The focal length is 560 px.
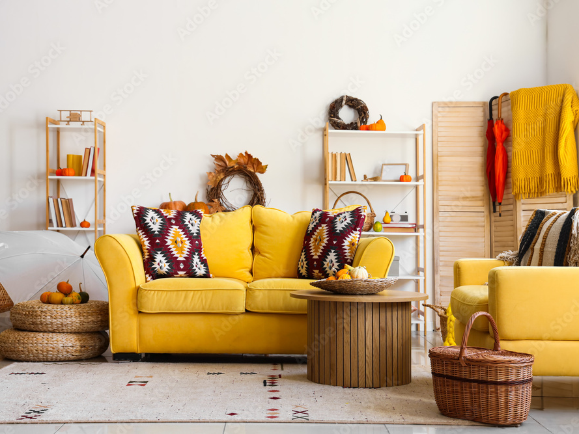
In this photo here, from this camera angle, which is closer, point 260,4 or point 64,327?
point 64,327

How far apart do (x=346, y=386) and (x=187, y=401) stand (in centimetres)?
77

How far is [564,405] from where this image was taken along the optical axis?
2469mm

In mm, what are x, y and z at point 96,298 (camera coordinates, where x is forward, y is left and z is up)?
(3765, 1302, -548)

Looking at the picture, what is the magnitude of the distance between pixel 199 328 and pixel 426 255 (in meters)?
2.31

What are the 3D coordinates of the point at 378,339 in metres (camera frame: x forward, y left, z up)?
(2.71, -0.43, -0.59)

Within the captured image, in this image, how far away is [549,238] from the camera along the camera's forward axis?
294 cm

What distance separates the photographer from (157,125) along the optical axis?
4758 mm

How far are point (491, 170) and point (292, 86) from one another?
1828 millimetres

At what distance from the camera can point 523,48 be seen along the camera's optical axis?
4.89 metres

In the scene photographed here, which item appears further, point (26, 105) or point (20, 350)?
point (26, 105)

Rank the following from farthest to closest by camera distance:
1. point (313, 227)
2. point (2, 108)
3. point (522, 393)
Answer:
point (2, 108) → point (313, 227) → point (522, 393)

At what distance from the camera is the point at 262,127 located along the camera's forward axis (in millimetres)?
4794

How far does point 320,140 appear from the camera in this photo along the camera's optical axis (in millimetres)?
4817

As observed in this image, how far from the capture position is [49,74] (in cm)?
474

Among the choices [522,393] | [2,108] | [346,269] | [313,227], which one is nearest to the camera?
[522,393]

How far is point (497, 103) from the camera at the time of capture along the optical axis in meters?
4.80

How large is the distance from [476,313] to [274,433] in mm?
899

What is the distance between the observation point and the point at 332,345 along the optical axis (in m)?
2.74

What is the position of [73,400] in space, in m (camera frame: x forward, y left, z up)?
(2.42, 0.93, -0.79)

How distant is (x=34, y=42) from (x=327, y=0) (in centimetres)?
254

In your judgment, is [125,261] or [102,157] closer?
[125,261]

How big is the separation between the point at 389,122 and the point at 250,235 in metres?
1.72
